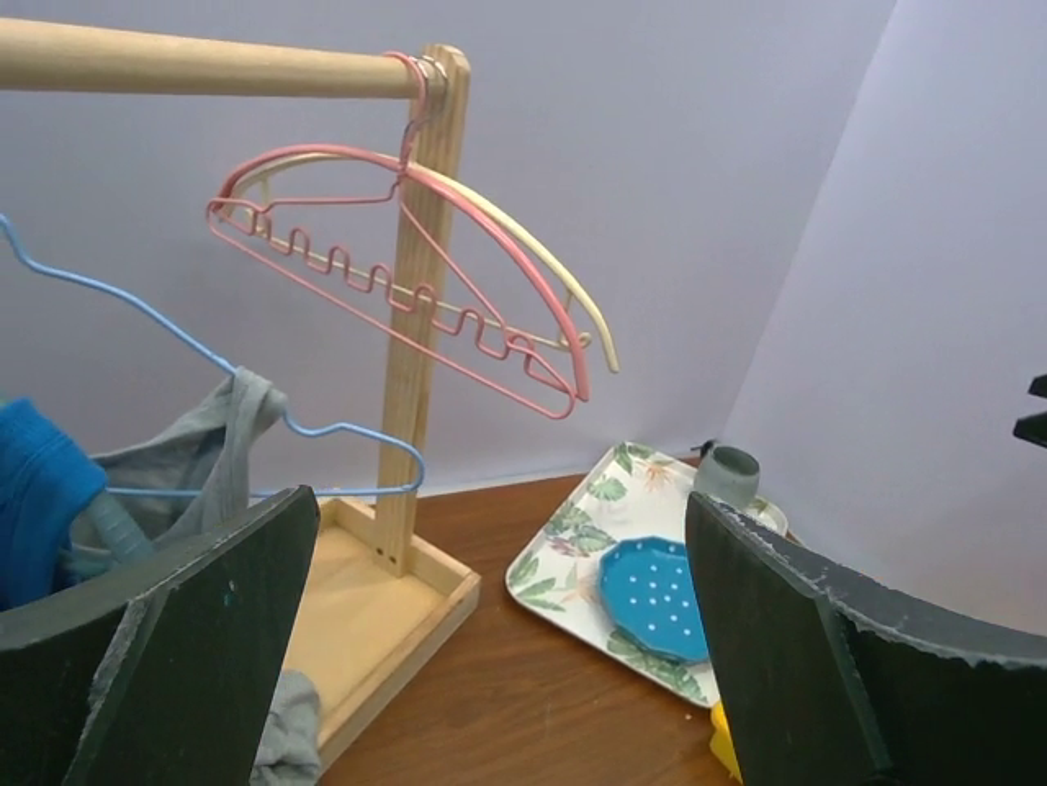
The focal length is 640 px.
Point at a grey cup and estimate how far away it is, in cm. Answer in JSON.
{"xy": [728, 474], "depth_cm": 97.2}
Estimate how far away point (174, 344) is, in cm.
70.4
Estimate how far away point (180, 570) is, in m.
0.093
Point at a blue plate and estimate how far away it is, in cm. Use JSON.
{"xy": [645, 573], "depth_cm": 85.1}
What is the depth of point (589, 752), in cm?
64.4
